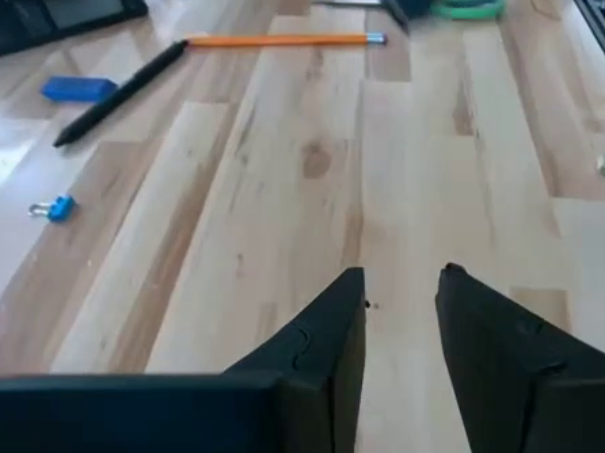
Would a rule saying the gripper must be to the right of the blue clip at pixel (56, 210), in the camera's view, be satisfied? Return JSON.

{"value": "yes"}

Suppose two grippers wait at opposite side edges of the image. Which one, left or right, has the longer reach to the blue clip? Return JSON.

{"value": "right"}

